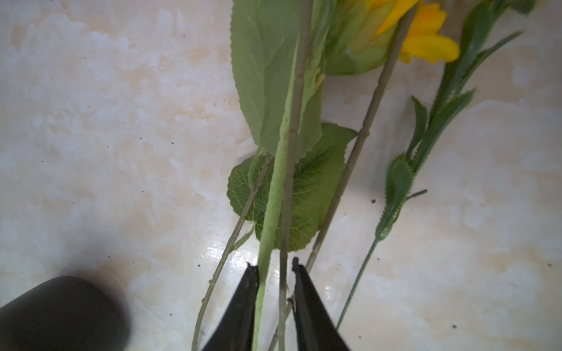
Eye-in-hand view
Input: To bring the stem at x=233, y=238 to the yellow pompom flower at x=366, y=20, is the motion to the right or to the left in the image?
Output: Right.
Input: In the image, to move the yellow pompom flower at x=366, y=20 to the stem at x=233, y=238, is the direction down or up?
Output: Down.
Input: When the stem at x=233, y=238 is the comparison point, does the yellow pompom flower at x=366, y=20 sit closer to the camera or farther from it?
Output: Closer.
